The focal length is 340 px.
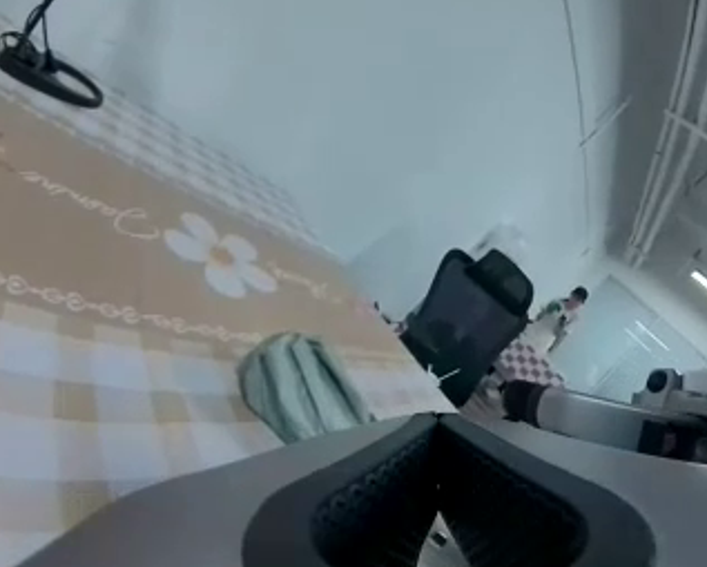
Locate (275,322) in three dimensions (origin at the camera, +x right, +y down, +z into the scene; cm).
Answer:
(-10.3, 5.2, 45.4)

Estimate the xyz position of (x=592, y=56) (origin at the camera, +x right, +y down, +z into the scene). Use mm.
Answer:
(1088, -1071, 1113)

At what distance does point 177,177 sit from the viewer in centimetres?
54.8

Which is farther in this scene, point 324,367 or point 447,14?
point 447,14

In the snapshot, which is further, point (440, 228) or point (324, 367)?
point (440, 228)

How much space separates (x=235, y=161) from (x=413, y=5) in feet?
2.129

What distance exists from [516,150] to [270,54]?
3.843 feet

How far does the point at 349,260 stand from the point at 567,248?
2.176 metres

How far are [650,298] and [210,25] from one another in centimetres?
418.5

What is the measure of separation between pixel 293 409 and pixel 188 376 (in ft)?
0.316

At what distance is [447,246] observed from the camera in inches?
65.74

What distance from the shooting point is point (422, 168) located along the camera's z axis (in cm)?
121.1

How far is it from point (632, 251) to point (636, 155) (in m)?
1.142

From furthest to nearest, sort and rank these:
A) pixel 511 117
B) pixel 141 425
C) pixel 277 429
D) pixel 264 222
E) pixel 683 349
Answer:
pixel 683 349 → pixel 511 117 → pixel 264 222 → pixel 277 429 → pixel 141 425

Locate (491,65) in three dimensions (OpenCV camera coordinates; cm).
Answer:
(46.9, -78.2, 98.5)

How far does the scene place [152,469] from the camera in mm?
209

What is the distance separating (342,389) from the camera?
0.324m

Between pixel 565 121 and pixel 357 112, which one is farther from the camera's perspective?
pixel 565 121

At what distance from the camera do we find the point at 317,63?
78.1 centimetres

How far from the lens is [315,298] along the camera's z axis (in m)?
0.592

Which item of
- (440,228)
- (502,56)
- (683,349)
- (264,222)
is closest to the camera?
(264,222)

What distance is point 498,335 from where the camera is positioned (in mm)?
1245

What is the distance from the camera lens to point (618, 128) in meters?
1.622
